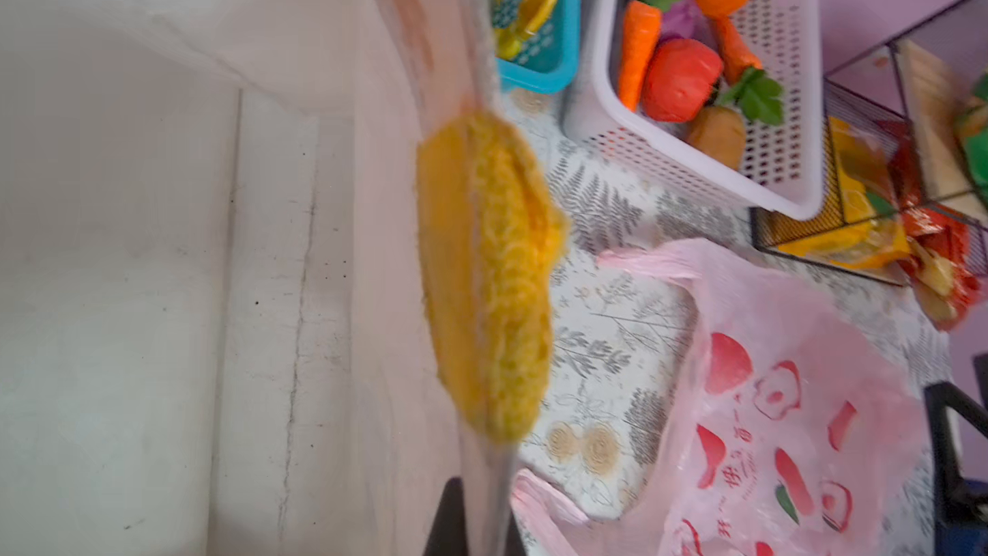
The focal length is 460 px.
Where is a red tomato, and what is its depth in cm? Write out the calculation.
Pixel: (683, 72)
Endpoints: (648, 67), (709, 96)
Size in pixels = sqrt((709 - 648)^2 + (96 - 67)^2) = 68 px
Real size ≈ 6.3 cm
Distance from the camera = focal length * real size / size in pixels = 460 * 6.3 / 68 = 42.6 cm
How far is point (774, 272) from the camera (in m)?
0.489
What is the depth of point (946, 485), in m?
0.284
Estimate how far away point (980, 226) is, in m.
0.422
